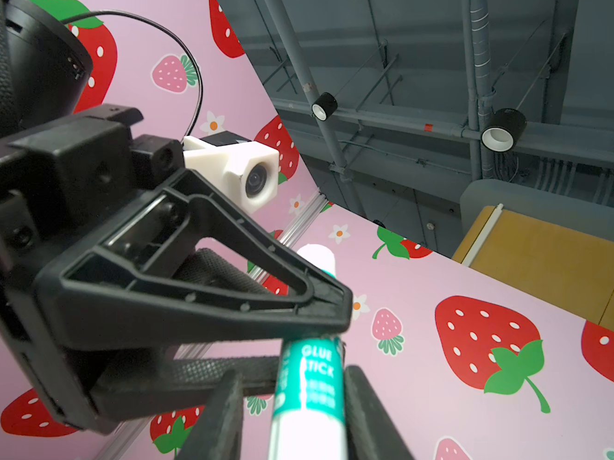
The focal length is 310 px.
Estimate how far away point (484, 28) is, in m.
1.436
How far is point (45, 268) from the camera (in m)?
0.076
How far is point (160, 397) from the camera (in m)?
0.097
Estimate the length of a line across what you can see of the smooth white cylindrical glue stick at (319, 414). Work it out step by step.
Physical size ≈ 1.7 cm
Opposite edges: (273, 414), (344, 414)
Size in pixels = 344 − 273 = 71 px
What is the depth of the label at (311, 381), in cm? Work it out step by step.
Physical size ≈ 1.7 cm
Opposite edges: (309, 409), (316, 339)
Size in pixels = √((316 − 309)² + (409 − 339)²) = 70 px
Depth = focal length × physical size / size in pixels = 310 × 1.7 / 70 = 7.5 cm
